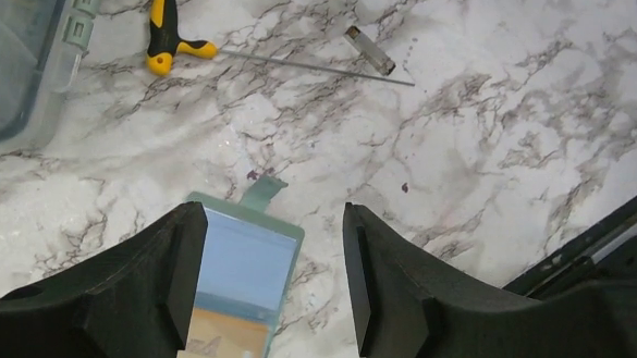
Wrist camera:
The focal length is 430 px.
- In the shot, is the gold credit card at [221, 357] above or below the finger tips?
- The gold credit card at [221, 357] appears below the finger tips in the shot.
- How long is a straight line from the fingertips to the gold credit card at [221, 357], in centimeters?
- That's about 23.0 centimeters.
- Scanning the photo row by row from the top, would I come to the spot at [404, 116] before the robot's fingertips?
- Yes.
